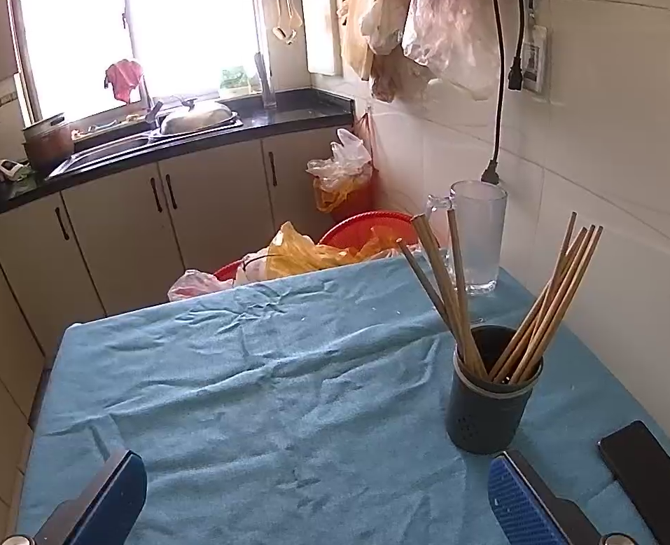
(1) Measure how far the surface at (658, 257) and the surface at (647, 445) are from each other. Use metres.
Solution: Estimated: 0.26 metres.
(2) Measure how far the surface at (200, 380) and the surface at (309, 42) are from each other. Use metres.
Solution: Estimated: 1.59 metres.
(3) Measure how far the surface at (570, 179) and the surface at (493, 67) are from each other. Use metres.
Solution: Estimated: 0.25 metres.
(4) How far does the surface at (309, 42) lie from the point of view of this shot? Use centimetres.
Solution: Roughly 163 centimetres.
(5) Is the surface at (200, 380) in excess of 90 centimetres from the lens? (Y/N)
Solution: N
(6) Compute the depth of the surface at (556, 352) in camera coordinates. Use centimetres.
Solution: It's roughly 49 centimetres from the lens.
